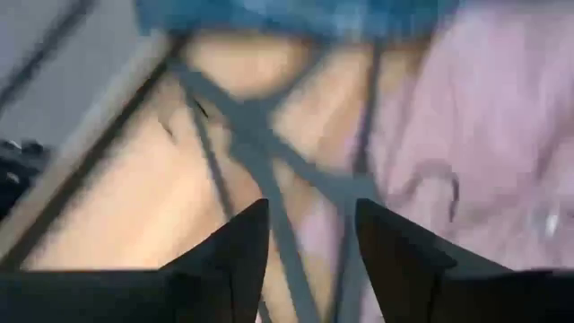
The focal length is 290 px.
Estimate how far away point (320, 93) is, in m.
0.336
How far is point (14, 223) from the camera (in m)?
0.302
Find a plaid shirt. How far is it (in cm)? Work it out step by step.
Location: (347, 19)
Endpoints: (139, 20), (438, 20)
Size in pixels = 438 - 139 = 299 px
Actual size: about 33.2 cm
Depth = focal length * actual size / size in pixels = 290 * 33.2 / 299 = 32.2 cm
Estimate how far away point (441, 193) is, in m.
0.287
